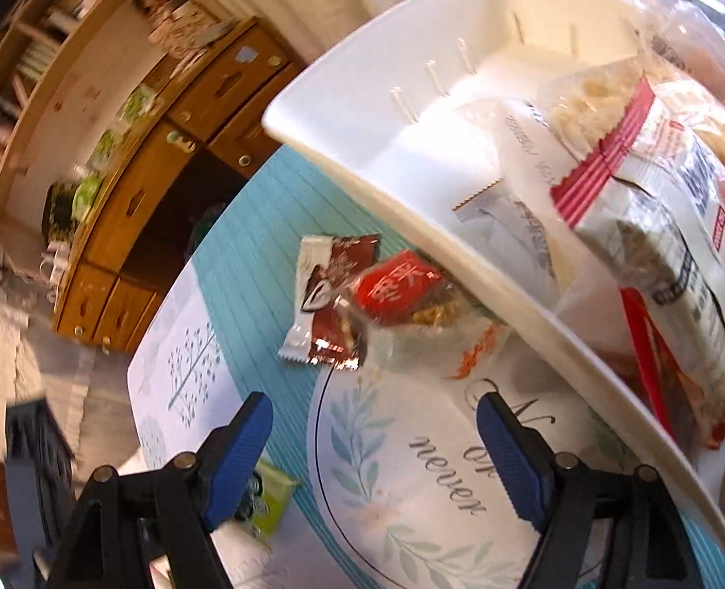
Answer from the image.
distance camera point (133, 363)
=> 0.337 m
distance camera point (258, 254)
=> 0.256 m
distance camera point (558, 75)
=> 0.171 m
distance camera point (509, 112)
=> 0.111 m
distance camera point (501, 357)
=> 0.144 m
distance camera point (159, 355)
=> 0.300 m
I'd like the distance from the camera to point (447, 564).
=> 0.117 m
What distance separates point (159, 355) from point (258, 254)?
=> 0.181 m
